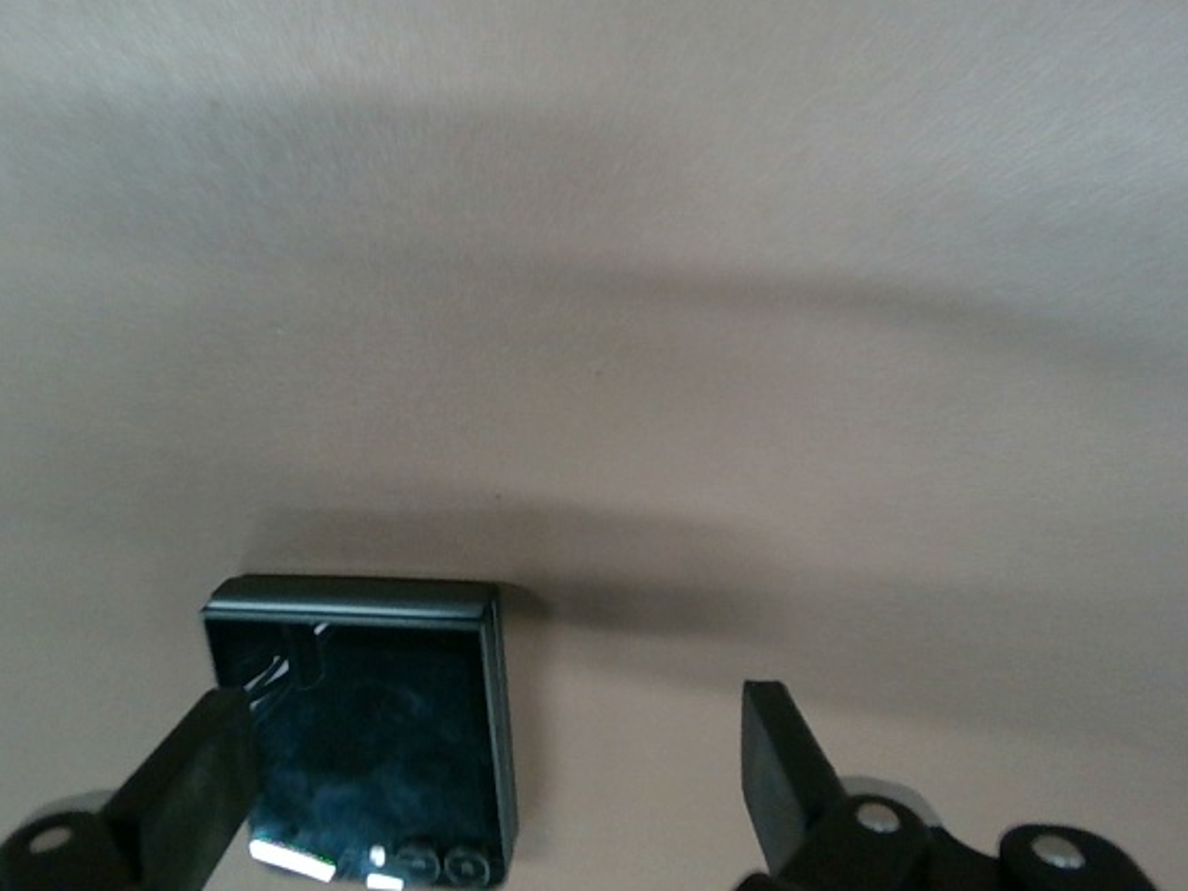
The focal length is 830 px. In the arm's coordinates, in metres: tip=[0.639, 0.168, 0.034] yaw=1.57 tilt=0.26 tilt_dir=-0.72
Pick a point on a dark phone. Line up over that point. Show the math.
Dark phone: pixel (377, 721)
Spot straight below the gripper: (540, 594)
Offset right in the image ≈ -0.039 m
Offset up in the image ≈ -0.030 m
Image right, in the arm's axes = (cos(yaw), sin(yaw)) = (cos(1.57), sin(1.57)) = (0.001, 1.000)
Image up, in the arm's axes = (-sin(yaw), cos(yaw)) = (-1.000, 0.001)
Move = offset right × image right + offset up × image up = -0.039 × (0.001, 1.000) + (-0.030) × (-1.000, 0.001) = (0.030, -0.039) m
New position = tip + move = (0.639, 0.168) + (0.030, -0.039) = (0.669, 0.129) m
Length of the move = √(0.030² + (-0.039)²) = 0.049 m
Lined up before the move (within 0.02 m)? 0.049 ≥ 0.02, so no
